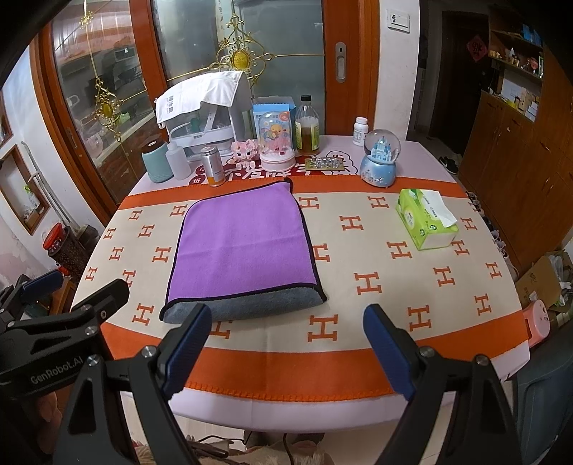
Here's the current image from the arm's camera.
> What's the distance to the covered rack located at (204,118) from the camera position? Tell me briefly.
I'd say 59.3 cm.
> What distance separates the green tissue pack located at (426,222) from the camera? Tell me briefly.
Roughly 37.7 cm from the viewpoint.
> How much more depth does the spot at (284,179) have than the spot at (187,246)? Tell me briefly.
My estimate is 12.2 cm.
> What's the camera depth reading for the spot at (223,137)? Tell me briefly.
The camera is 63.6 cm from the spot at (223,137).
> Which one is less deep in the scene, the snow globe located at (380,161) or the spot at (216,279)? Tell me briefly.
Going with the spot at (216,279).
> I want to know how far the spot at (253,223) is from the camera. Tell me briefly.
The spot at (253,223) sits about 47.7 cm away.
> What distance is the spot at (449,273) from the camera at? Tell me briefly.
36.4 cm or so.
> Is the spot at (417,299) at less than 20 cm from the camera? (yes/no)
No.
